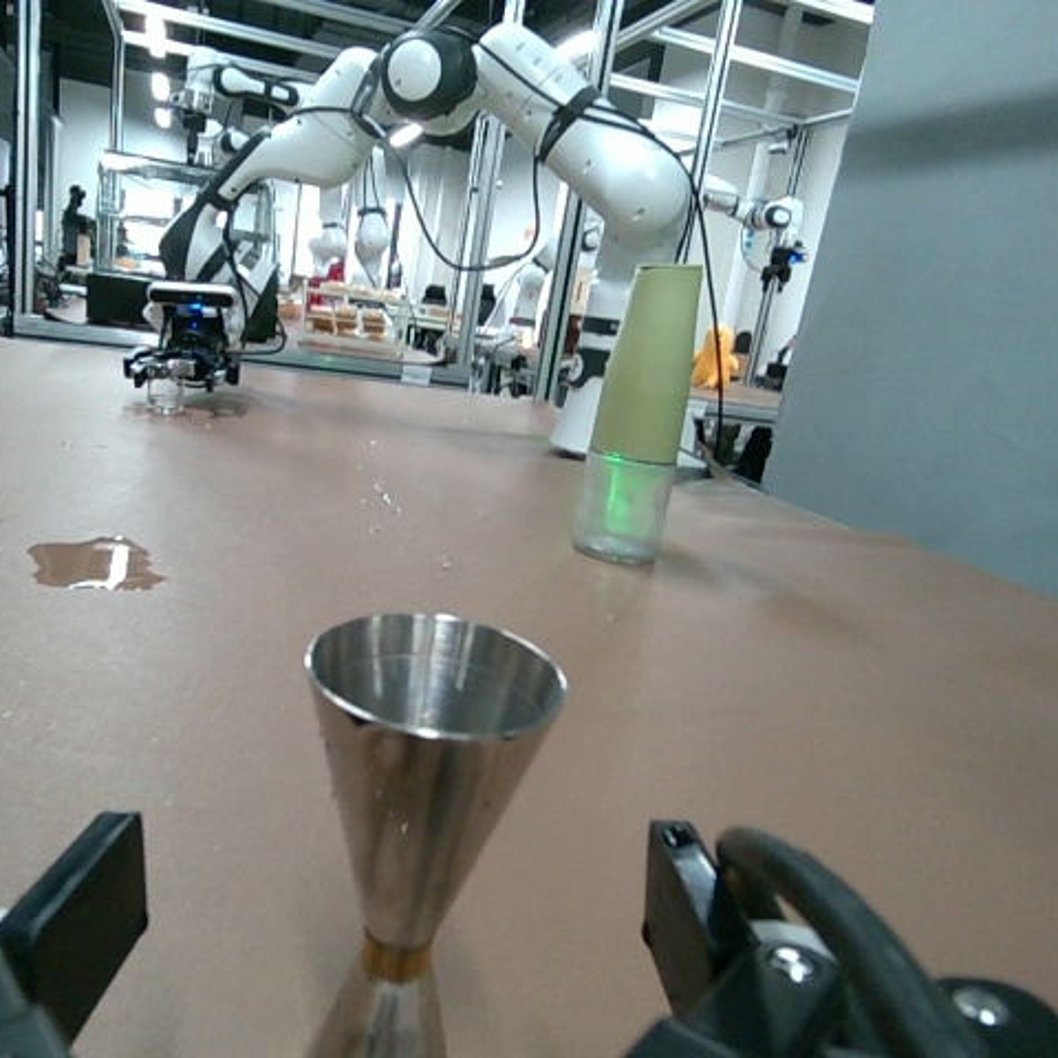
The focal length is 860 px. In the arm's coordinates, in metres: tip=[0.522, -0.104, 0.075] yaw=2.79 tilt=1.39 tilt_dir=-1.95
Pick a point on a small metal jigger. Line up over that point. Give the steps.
Small metal jigger: at (435, 706)
Going straight down, the gripper lands at: (396, 861)
Error right in the picture ≈ 0.005 m
Error up in the picture ≈ 0.017 m
Picture right, in the arm's axes = (cos(yaw), sin(yaw)) = (cos(2.79), sin(2.79)) = (-0.939, 0.344)
Picture up, in the arm's axes = (-sin(yaw), cos(yaw)) = (-0.344, -0.939)
Move = error right · picture right + error up · picture up = 0.005 · (-0.939, 0.344) + 0.017 · (-0.344, -0.939) = (-0.011, -0.014) m
New position = tip + move = (0.522, -0.104) + (-0.011, -0.014) = (0.511, -0.118) m
Length of the move = √((-0.011)² + (-0.014)²) = 0.018 m
Lined up before moving (within 0.02 m)? 0.018 < 0.02, so yes
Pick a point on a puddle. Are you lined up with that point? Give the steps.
Puddle: at (113, 563)
Going straight down, the gripper lands at: (396, 861)
Error right in the picture ≈ -0.189 m
Error up in the picture ≈ 0.363 m
Picture right, in the arm's axes = (cos(yaw), sin(yaw)) = (cos(2.79), sin(2.79)) = (-0.939, 0.344)
Picture up, in the arm's axes = (-sin(yaw), cos(yaw)) = (-0.344, -0.939)
Move = error right · picture right + error up · picture up = -0.189 · (-0.939, 0.344) + 0.363 · (-0.344, -0.939) = (0.053, -0.406) m
New position = tip + move = (0.522, -0.104) + (0.053, -0.406) = (0.575, -0.510) m
Length of the move = √(0.053² + (-0.406)²) = 0.409 m
Lined up (within 0.02 m)? 0.409 ≥ 0.02, so no
